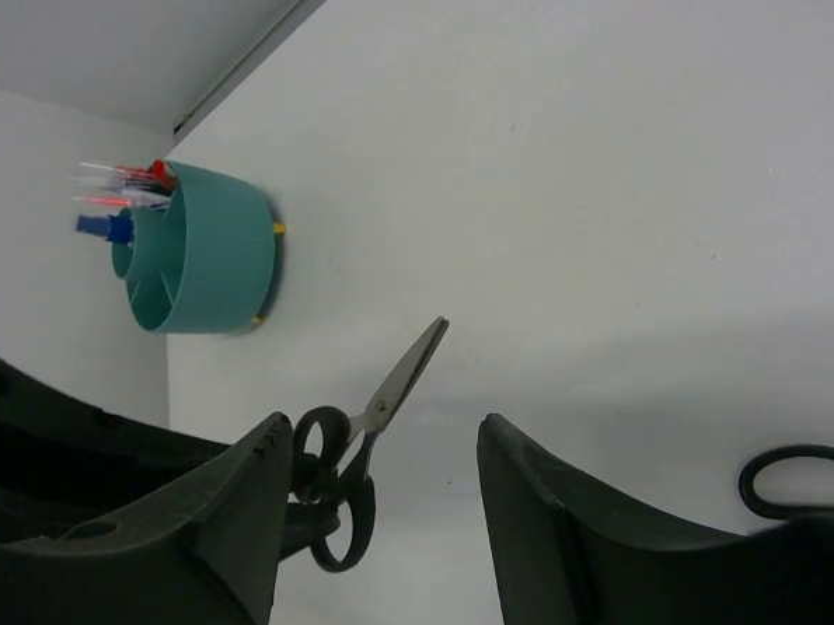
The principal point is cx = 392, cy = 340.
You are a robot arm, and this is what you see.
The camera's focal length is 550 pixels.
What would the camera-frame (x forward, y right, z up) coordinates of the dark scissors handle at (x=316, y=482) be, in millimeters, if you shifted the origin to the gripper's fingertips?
(52, -26, -29)
